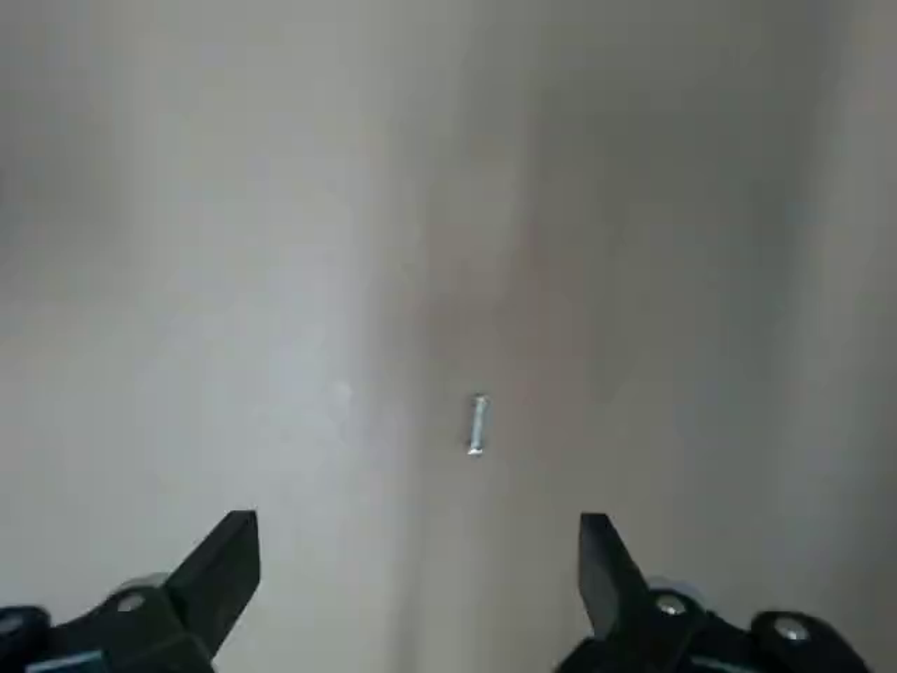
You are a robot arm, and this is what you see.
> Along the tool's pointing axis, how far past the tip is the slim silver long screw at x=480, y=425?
157 mm
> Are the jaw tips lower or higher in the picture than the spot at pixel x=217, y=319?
lower
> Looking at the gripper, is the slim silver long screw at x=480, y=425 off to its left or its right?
right
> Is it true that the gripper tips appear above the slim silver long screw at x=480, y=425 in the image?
no
